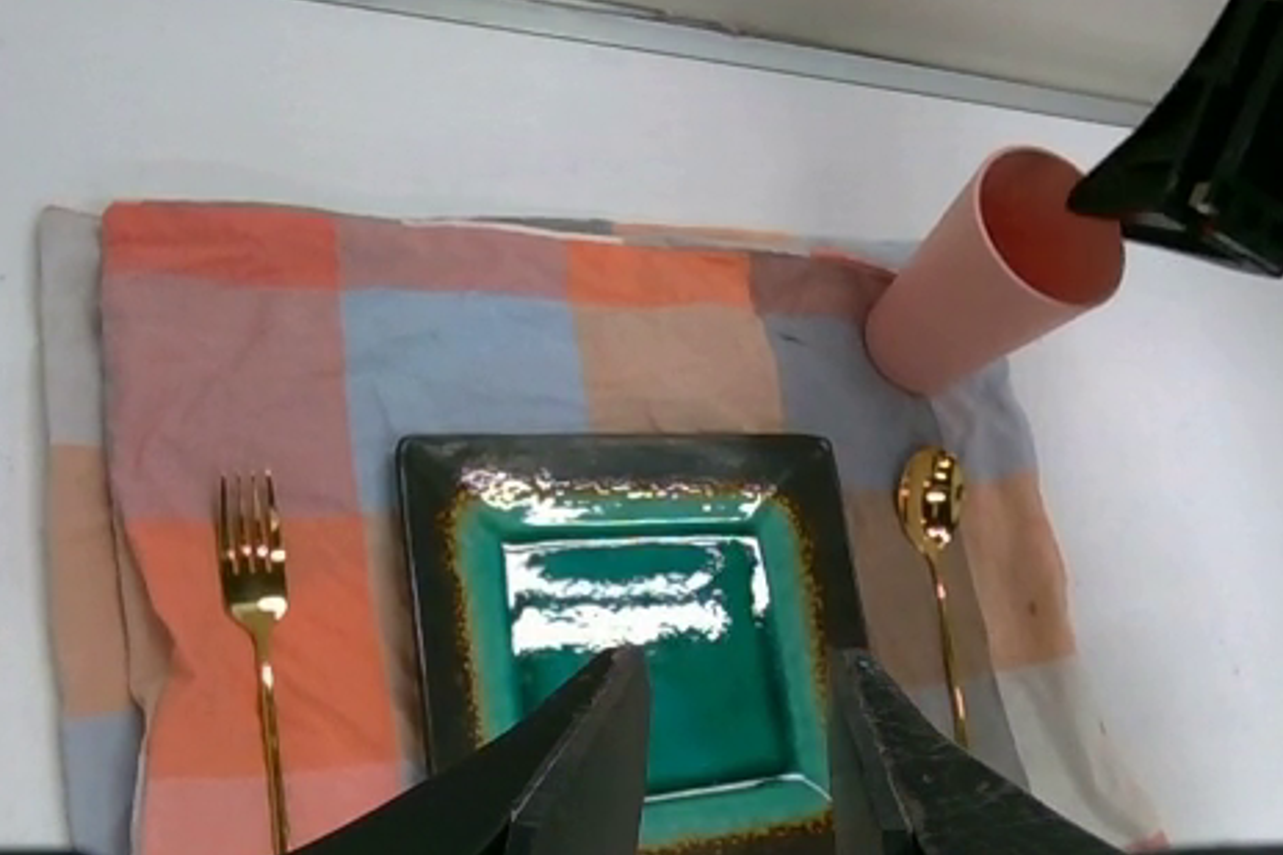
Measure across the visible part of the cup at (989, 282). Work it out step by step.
Physical span ≈ 7.4 cm
Endpoints: (949, 211), (1025, 346)
Apparent span = √((1025 − 949)² + (346 − 211)²) = 155 px
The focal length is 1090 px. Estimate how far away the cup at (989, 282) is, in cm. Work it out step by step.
Distance = focal length × physical span / apparent span = 1090 × 7.4 / 155 = 52.0 cm
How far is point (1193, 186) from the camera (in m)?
0.439
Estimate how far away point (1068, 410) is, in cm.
65.2
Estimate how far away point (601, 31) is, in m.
0.591
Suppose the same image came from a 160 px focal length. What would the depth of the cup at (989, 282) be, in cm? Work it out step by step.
Distance = focal length × physical span / apparent span = 160 × 7.4 / 155 = 7.6 cm
